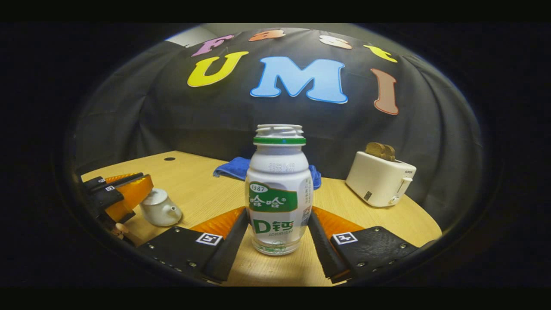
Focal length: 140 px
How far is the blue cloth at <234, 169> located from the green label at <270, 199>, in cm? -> 37.9
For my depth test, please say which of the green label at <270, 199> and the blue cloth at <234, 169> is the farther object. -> blue cloth
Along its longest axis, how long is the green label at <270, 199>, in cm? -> 3.8
